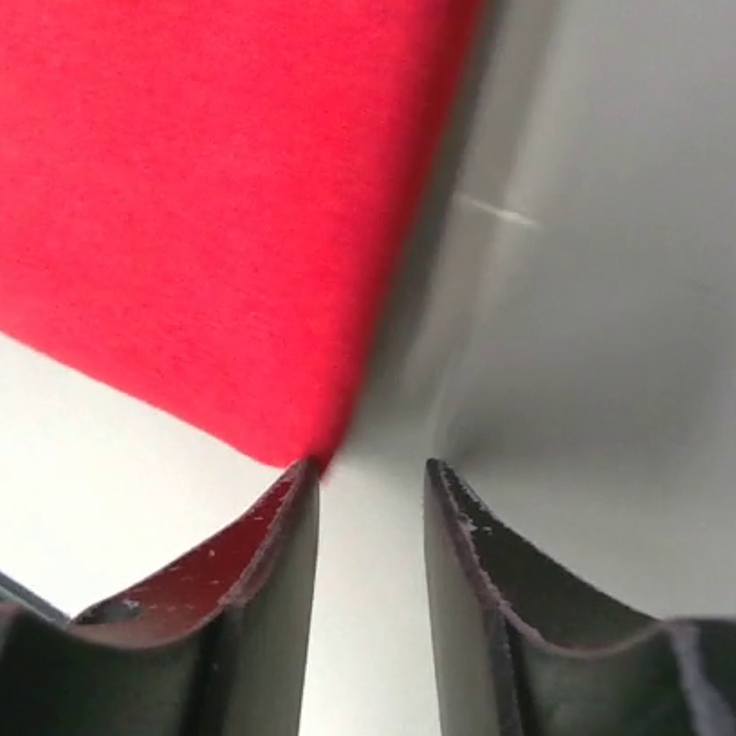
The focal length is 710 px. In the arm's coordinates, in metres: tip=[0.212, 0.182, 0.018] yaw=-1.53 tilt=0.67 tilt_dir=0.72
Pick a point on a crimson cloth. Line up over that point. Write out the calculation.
Crimson cloth: pixel (145, 150)
Spot straight below the gripper: (387, 453)
Error right in the picture ≈ -0.054 m
Error up in the picture ≈ 0.062 m
Picture right, in the arm's axes = (cos(yaw), sin(yaw)) = (cos(-1.53), sin(-1.53)) = (0.041, -0.999)
Picture up, in the arm's axes = (-sin(yaw), cos(yaw)) = (0.999, 0.041)
Move = error right × picture right + error up × picture up = -0.054 × (0.041, -0.999) + 0.062 × (0.999, 0.041) = (0.060, 0.056) m
Goal = tip + move = (0.212, 0.182) + (0.060, 0.056) = (0.272, 0.238) m
Distance to move = √(0.060² + 0.056²) = 0.082 m
Lined up before the move (within 0.02 m)? 0.082 ≥ 0.02, so no
